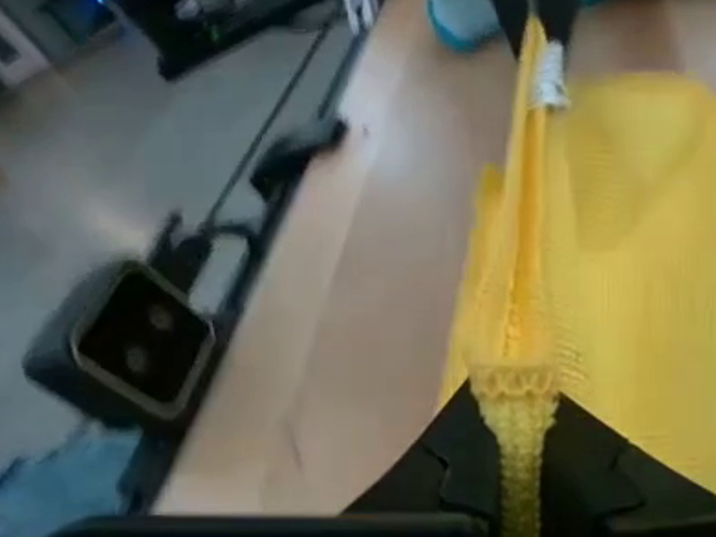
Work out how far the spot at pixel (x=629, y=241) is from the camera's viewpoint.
About 15.6 cm.

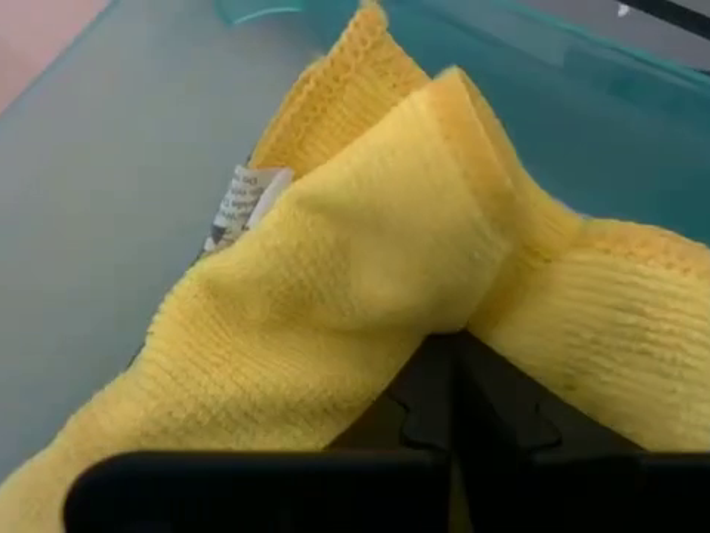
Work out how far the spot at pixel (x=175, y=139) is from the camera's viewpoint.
About 15.7 cm.

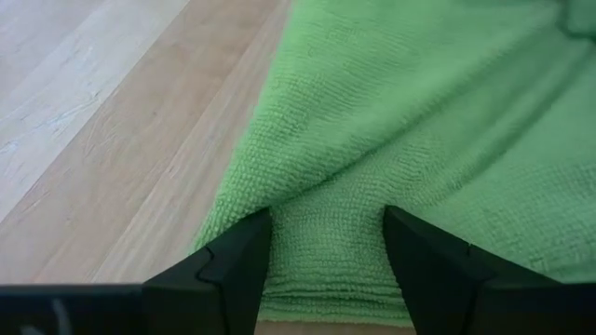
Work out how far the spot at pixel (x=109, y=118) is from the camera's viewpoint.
About 14.1 cm.

